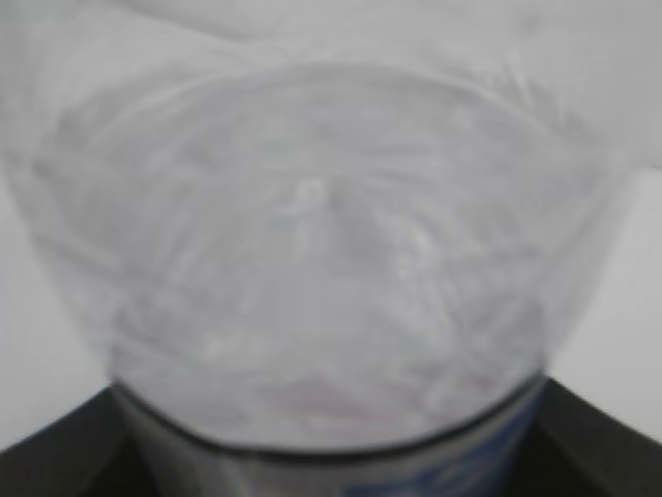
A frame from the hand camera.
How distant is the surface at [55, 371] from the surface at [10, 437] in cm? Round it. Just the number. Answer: 3
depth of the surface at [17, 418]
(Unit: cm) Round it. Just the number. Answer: 22
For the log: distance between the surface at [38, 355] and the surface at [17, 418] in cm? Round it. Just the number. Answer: 4
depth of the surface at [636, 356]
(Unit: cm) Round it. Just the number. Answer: 25
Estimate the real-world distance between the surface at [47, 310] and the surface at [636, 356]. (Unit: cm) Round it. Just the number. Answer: 30
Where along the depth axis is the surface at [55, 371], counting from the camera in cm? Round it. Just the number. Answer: 24
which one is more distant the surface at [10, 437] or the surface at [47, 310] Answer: surface at [47, 310]
